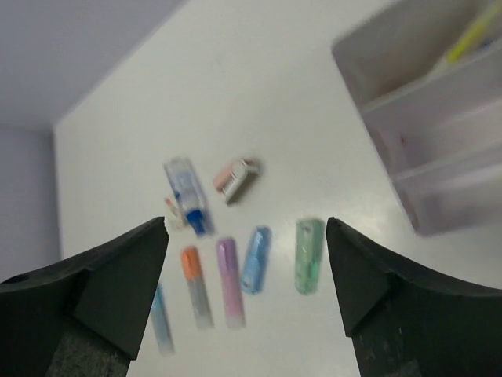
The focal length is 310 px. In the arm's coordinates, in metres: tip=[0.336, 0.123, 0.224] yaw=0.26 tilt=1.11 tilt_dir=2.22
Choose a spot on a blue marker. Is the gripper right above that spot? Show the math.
Blue marker: at (255, 265)
Where the gripper would land: (377, 221)
Offset right in the picture ≈ -0.146 m
Offset up in the picture ≈ -0.054 m
Picture right, in the arm's axes = (cos(yaw), sin(yaw)) = (cos(0.26), sin(0.26)) = (0.966, 0.257)
Picture up, in the arm's axes = (-sin(yaw), cos(yaw)) = (-0.257, 0.966)
Move = offset right × picture right + offset up × picture up = -0.146 × (0.966, 0.257) + (-0.054) × (-0.257, 0.966) = (-0.127, -0.090) m
Goal = tip + move = (0.336, 0.123) + (-0.127, -0.090) = (0.209, 0.033) m
Length of the move = √((-0.127)² + (-0.090)²) = 0.156 m
Lined up (within 0.02 m)? 0.156 ≥ 0.02, so no
